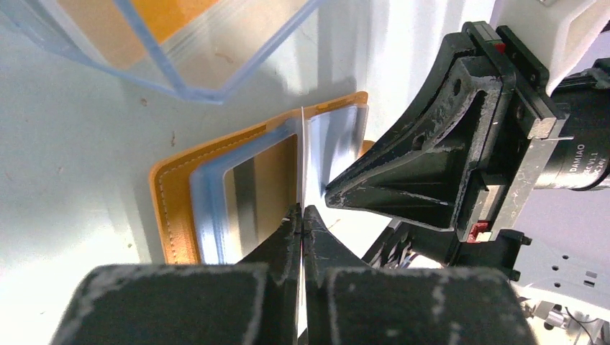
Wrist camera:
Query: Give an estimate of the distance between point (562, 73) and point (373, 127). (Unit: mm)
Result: Estimated: 150 millimeters.
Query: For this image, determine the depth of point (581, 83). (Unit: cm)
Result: That's 14.0 centimeters.
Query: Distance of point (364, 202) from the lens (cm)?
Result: Roughly 19.9 centimeters from the viewpoint.
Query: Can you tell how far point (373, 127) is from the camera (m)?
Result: Somewhere near 0.260 meters.
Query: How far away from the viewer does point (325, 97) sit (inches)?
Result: The depth is 7.4 inches.
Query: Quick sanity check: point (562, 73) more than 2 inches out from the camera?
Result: yes
